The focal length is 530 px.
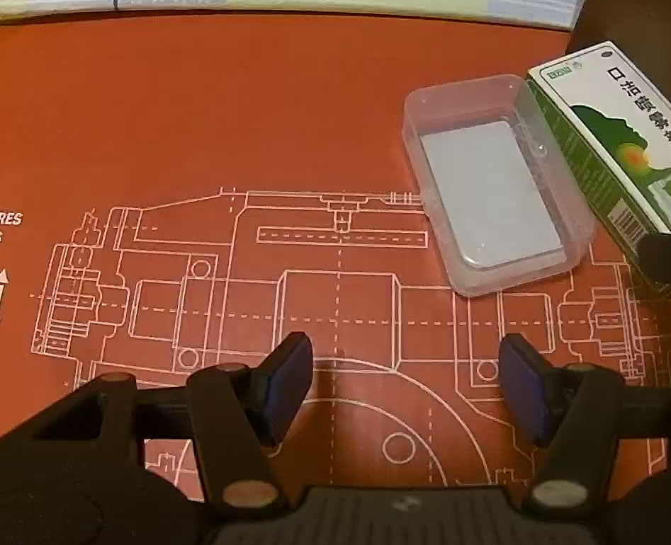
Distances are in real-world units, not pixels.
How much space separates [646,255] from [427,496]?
5.69 inches

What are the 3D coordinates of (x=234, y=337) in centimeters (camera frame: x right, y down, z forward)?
(-3.9, 2.5, 20.1)

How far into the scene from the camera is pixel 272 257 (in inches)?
8.37

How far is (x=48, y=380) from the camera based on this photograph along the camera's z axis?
0.20 meters

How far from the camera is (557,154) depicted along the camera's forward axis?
0.19 metres

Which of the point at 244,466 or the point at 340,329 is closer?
the point at 244,466

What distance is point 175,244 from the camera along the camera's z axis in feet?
0.71

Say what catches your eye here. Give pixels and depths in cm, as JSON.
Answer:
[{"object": "tray", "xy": [494, 184], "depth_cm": 21.4}]

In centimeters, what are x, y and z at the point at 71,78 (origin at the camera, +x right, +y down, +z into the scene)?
(-15.2, -10.3, 25.8)

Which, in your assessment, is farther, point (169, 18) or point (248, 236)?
point (169, 18)

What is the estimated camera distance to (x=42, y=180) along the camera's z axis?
0.766 ft

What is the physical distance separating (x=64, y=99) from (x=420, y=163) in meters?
0.20

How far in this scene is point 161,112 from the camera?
0.24 meters

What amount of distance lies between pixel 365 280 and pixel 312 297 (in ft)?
0.07

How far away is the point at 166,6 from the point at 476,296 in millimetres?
235

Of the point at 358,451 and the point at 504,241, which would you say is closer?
the point at 358,451

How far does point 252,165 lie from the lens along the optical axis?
230 millimetres

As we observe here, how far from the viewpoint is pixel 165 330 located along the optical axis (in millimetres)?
203
